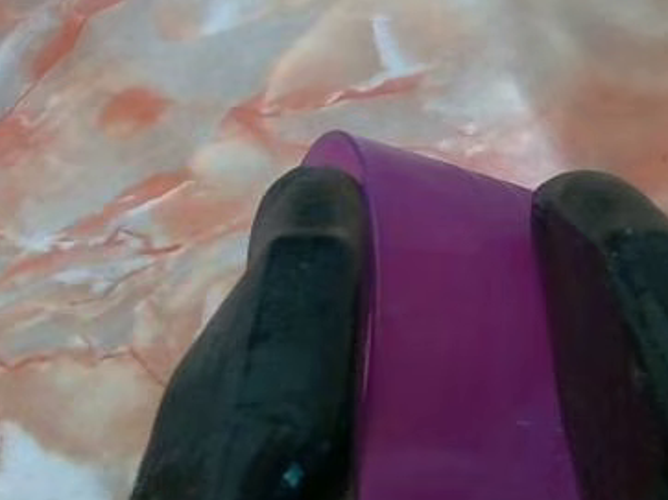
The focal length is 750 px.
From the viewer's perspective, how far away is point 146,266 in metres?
0.227

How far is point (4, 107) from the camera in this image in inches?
11.05

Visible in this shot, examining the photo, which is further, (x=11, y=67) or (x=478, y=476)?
(x=11, y=67)

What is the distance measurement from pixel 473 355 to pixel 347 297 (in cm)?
3.1

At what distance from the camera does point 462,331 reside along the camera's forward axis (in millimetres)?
91

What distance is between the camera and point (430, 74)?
0.761 feet

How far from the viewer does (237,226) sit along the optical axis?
22.4 cm

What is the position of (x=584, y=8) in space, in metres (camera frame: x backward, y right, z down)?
(-0.227, 0.080, -0.077)

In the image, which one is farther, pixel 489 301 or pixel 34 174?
pixel 34 174

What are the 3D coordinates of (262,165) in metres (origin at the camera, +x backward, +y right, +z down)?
(-0.233, -0.022, -0.027)

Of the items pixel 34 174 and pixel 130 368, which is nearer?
pixel 130 368

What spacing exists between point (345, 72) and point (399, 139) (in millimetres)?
35

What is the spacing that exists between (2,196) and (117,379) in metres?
0.090

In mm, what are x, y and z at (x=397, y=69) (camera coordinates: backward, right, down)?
(-237, 21, -59)

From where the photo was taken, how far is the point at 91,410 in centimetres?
20.9

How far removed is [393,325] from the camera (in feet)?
0.287

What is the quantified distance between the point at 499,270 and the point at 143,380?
5.47 inches

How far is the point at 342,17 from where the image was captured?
0.838ft

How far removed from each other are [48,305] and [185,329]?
4.8cm

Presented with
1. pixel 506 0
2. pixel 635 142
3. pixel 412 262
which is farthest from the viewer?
pixel 506 0

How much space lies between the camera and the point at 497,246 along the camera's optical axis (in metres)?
0.097

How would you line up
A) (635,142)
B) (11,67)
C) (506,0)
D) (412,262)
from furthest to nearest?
(11,67), (506,0), (635,142), (412,262)

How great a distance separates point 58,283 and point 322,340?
0.624ft
